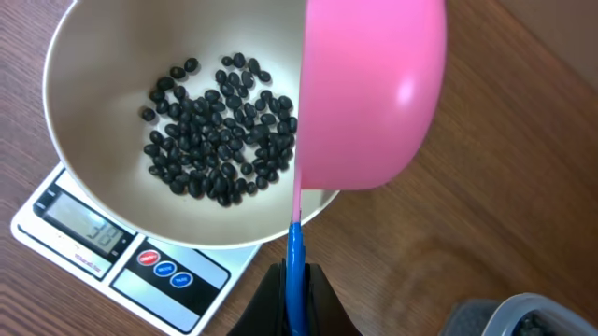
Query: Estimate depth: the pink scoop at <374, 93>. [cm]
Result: 8.1 cm
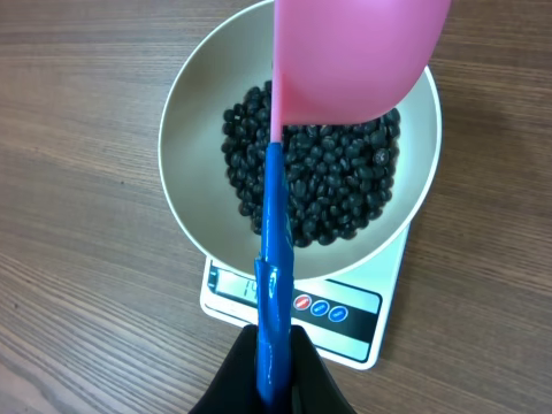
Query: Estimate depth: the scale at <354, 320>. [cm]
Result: 27.6 cm
